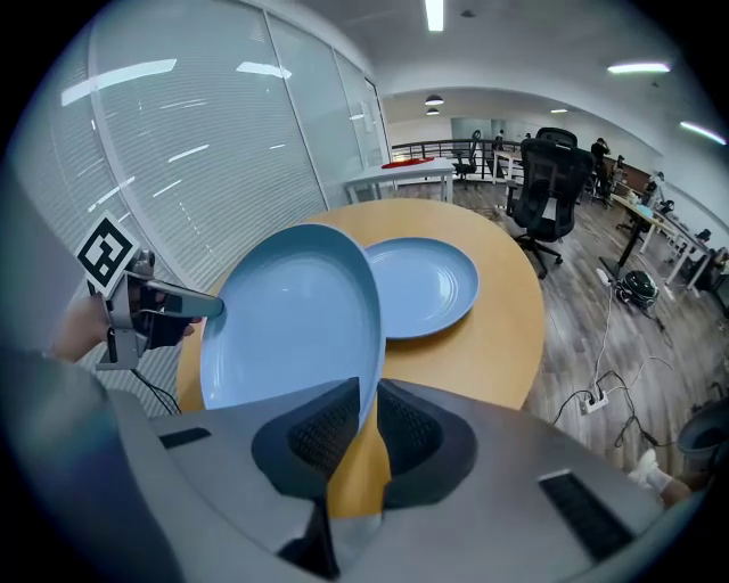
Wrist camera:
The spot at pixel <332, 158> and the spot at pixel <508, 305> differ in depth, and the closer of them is the spot at pixel <508, 305>.
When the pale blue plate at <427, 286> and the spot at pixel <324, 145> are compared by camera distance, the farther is the spot at pixel <324, 145>.
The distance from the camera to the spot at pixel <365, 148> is 193.2 centimeters.
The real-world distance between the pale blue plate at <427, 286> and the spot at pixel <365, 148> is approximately 255.5 centimeters.
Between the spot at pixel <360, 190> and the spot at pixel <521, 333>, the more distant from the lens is the spot at pixel <360, 190>.
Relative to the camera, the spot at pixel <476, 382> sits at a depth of 16.9 centimeters.
